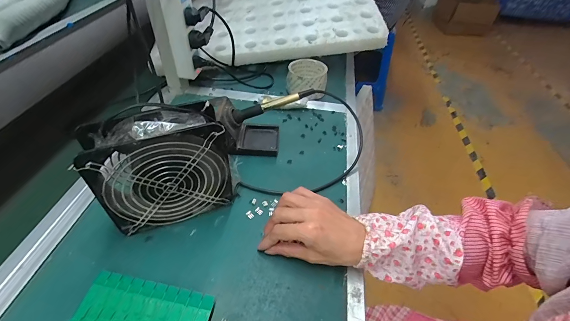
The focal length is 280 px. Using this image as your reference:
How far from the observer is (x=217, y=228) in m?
0.388

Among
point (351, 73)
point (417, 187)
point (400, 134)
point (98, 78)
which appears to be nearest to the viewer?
point (98, 78)

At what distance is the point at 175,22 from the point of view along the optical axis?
0.506m

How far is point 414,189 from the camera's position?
59.76 inches

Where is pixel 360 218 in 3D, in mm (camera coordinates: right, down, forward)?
(95, 72, 353)

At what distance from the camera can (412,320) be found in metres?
0.468

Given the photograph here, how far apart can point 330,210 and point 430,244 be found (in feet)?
0.414

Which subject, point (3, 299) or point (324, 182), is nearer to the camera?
point (3, 299)

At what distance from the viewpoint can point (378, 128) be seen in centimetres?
181.0

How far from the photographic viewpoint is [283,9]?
28.83 inches

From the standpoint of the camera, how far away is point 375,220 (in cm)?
35.0

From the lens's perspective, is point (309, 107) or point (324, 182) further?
point (309, 107)

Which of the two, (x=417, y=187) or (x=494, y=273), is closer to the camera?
(x=494, y=273)

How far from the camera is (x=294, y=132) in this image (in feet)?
1.748

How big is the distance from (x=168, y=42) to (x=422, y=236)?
21.04 inches

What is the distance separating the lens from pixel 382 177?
1526 mm

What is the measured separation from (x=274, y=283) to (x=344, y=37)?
550 millimetres

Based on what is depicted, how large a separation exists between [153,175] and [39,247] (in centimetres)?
18.6

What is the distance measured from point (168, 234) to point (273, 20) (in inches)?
22.96

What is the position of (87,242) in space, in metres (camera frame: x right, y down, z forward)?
(-0.256, 0.107, 0.367)

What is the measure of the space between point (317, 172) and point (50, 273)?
0.382 metres

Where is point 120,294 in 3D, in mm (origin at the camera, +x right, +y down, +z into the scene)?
(-180, 146, 310)

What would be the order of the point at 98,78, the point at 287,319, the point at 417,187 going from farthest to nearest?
the point at 417,187
the point at 98,78
the point at 287,319
